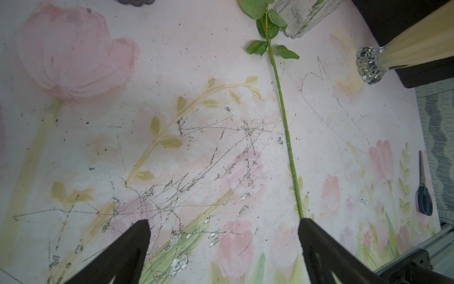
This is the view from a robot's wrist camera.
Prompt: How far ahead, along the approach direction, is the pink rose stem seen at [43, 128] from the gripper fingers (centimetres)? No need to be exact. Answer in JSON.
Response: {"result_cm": 9}

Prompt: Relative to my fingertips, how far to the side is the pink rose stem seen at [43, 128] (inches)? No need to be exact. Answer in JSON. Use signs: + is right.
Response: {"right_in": -7}

